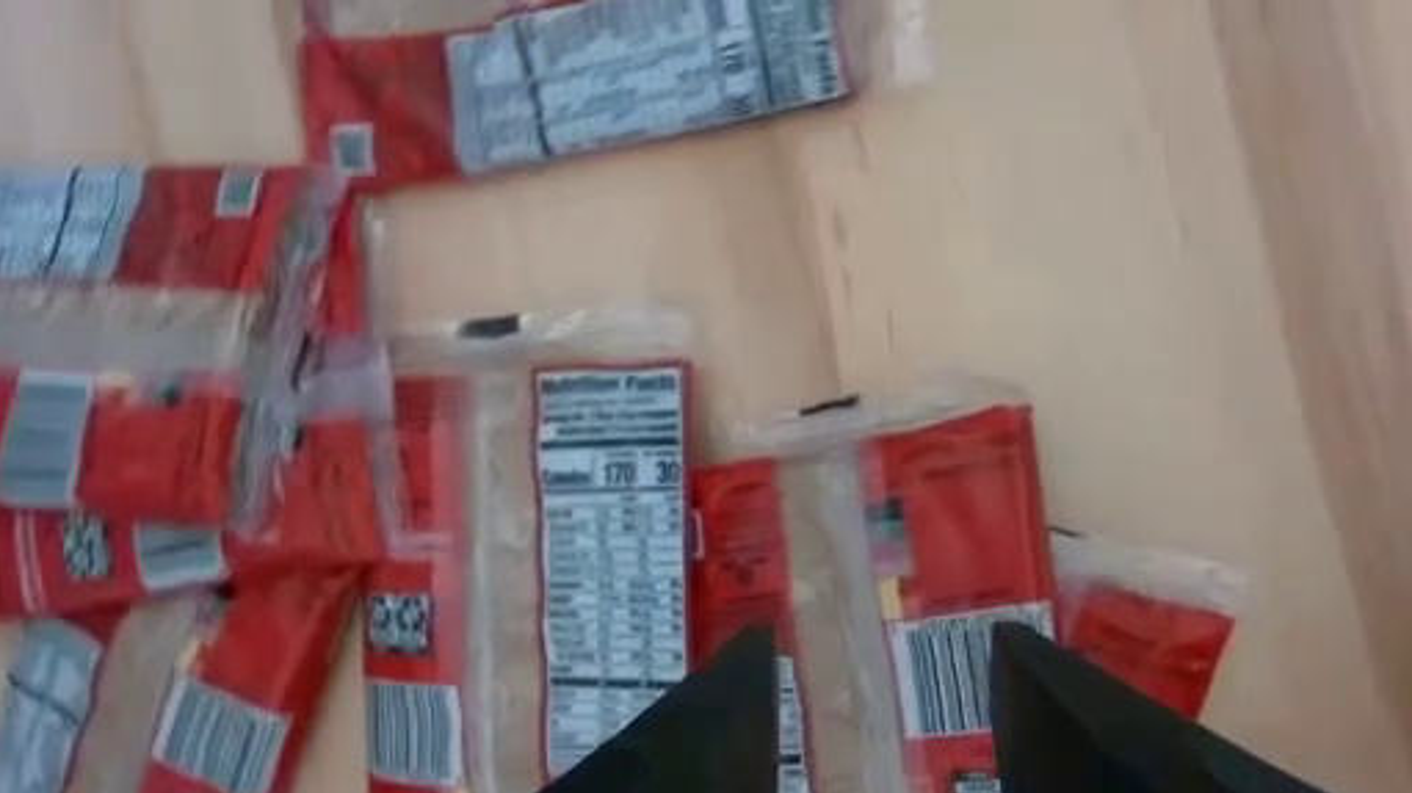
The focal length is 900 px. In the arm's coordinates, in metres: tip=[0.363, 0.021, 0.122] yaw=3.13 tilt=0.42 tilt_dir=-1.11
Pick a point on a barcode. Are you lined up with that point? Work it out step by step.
Barcode: at (951, 675)
Spot straight below the gripper: (939, 589)
Error right in the image ≈ 0.003 m
Error up in the image ≈ -0.020 m
Image right, in the arm's axes = (cos(yaw), sin(yaw)) = (cos(3.13), sin(3.13)) = (-1.000, 0.012)
Image up, in the arm's axes = (-sin(yaw), cos(yaw)) = (-0.012, -1.000)
Move = error right × image right + error up × image up = 0.003 × (-1.000, 0.012) + (-0.020) × (-0.012, -1.000) = (-0.003, 0.020) m
New position = tip + move = (0.363, 0.021) + (-0.003, 0.020) = (0.360, 0.041) m
Distance to move = √((-0.003)² + 0.020²) = 0.02022 m
Lined up (within 0.02 m)? 0.02022 ≥ 0.02, so no
